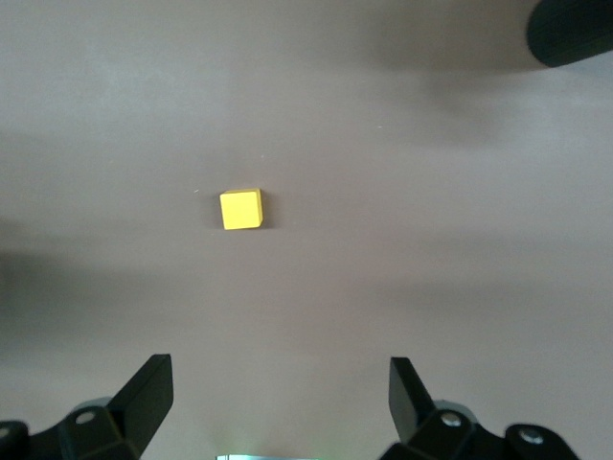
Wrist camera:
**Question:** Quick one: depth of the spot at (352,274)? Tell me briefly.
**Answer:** It's 22.6 inches away.

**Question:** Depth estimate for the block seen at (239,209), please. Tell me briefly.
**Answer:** Looks like 19.9 inches.

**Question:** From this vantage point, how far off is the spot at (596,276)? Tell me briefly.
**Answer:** Close to 22.4 inches.

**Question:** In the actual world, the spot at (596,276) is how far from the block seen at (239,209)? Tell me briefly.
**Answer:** Around 21.7 inches.

